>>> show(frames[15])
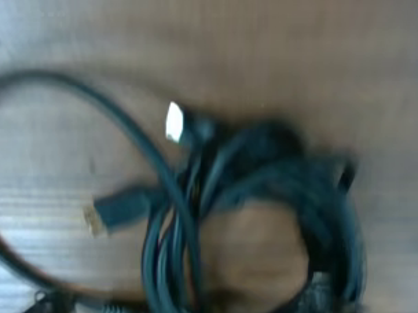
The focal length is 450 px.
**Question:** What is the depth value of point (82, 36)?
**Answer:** 18.6 cm.

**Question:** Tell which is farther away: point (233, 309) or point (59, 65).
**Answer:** Point (233, 309) sits farther back.

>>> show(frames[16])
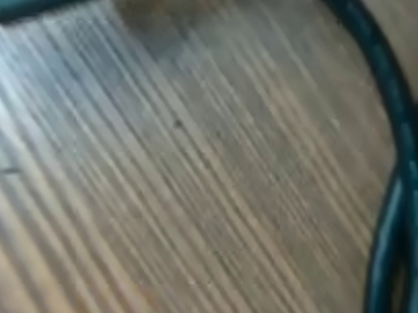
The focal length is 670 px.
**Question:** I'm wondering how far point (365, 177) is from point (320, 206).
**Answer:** I'd say 1.2 cm.

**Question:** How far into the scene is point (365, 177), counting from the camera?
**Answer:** It's 13.7 cm away.

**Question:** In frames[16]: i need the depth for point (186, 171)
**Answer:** That's 14.8 cm.

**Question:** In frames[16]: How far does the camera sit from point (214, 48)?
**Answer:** Around 14.1 cm.

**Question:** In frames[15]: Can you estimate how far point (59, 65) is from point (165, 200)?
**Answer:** ~7.6 cm

